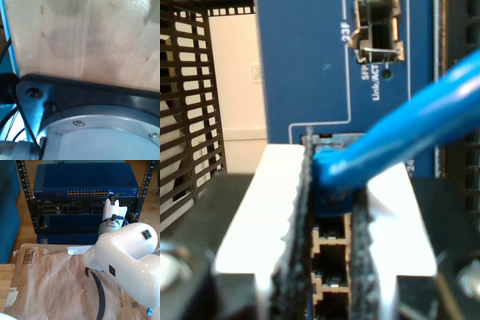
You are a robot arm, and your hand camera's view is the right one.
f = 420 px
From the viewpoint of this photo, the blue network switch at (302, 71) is four inches away.
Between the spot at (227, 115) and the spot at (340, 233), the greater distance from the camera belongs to the spot at (227, 115).
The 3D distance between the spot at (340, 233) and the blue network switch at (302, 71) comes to two inches.
